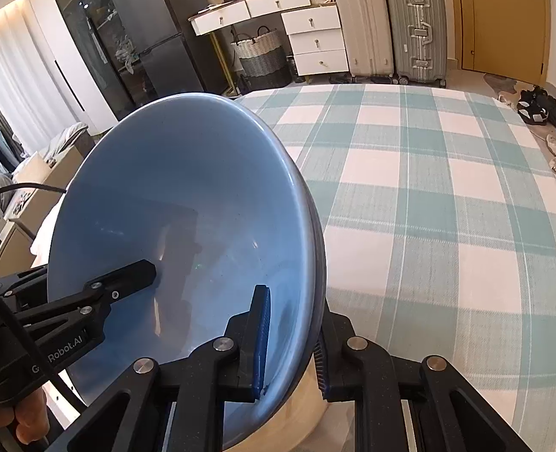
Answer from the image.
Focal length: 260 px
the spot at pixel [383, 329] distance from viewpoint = 0.22 m
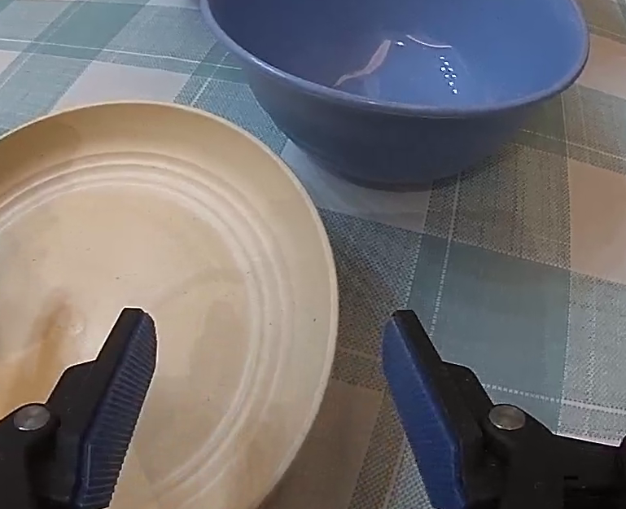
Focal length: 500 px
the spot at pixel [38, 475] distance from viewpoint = 0.06 m
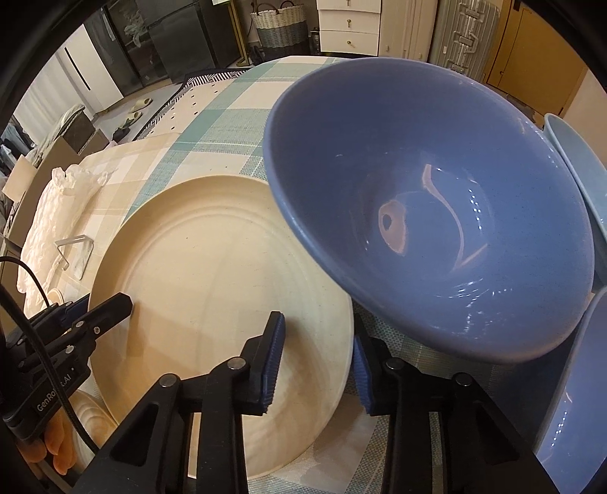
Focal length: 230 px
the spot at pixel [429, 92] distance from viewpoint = 0.10 m
